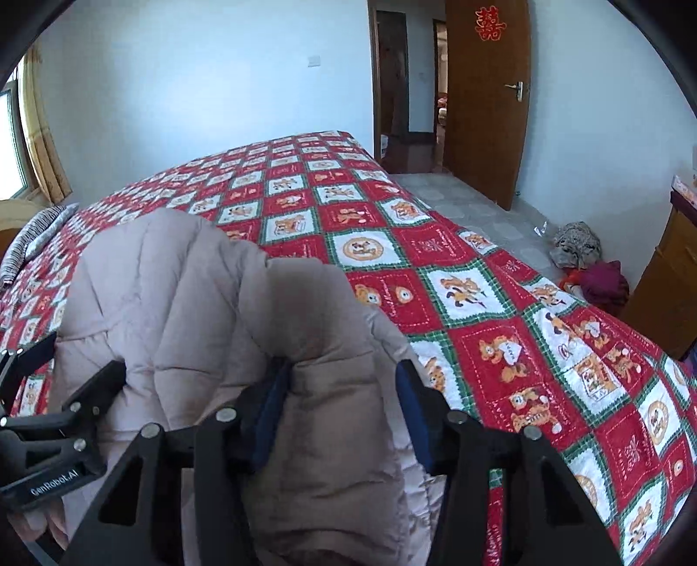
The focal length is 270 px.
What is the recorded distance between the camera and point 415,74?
267.2 centimetres

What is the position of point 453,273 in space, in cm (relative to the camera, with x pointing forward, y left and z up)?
(30.9, -14.0, 3.0)

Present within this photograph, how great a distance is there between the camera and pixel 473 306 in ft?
0.863

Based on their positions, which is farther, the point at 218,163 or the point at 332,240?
the point at 218,163

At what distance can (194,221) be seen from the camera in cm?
14.7

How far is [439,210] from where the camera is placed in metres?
1.692

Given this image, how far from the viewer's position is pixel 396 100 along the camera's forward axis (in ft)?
9.580

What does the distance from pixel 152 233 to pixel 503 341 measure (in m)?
0.311

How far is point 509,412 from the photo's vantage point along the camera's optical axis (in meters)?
0.175

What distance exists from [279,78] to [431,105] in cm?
273.9

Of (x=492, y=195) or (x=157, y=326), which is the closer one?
(x=157, y=326)

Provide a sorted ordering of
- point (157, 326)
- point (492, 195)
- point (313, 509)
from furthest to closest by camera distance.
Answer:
point (492, 195) → point (157, 326) → point (313, 509)

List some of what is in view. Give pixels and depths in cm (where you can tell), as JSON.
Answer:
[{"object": "brown door", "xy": [484, 99], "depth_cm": 142.6}, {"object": "wooden dresser", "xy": [670, 278]}, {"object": "floor", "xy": [508, 230], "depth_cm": 147.2}]

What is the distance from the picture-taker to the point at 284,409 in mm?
100

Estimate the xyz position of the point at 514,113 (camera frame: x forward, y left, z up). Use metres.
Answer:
(1.216, -1.199, 1.272)

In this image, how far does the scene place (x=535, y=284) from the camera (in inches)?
13.04

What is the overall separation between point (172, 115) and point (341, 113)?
4.345ft

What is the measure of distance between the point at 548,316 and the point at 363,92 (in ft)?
6.973
